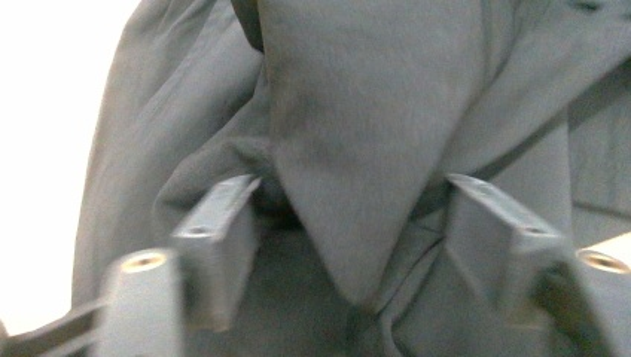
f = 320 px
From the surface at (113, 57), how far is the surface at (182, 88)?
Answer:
55 millimetres
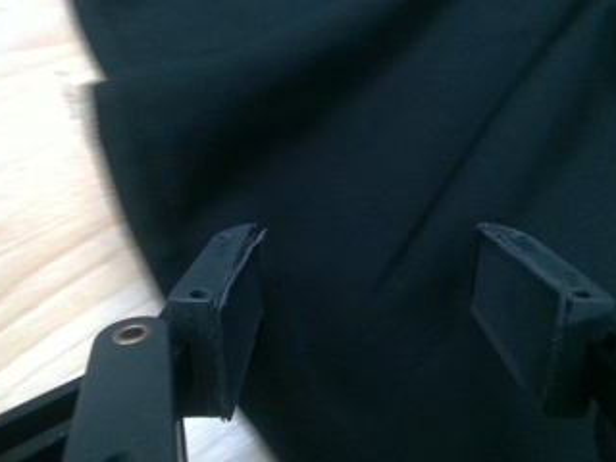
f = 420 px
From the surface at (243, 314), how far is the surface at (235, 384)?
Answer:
13 millimetres
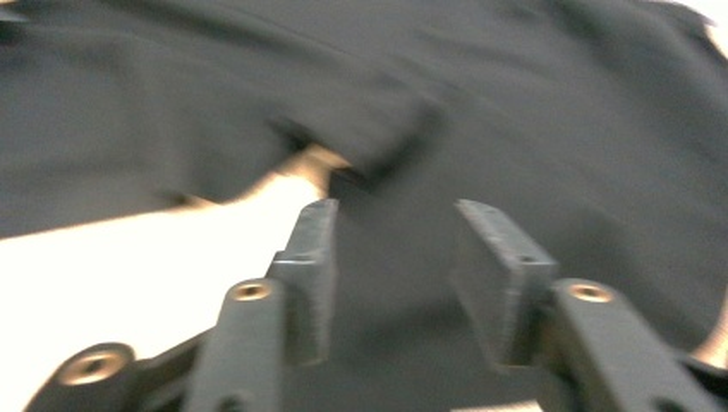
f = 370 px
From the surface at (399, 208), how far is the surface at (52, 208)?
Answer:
188 millimetres
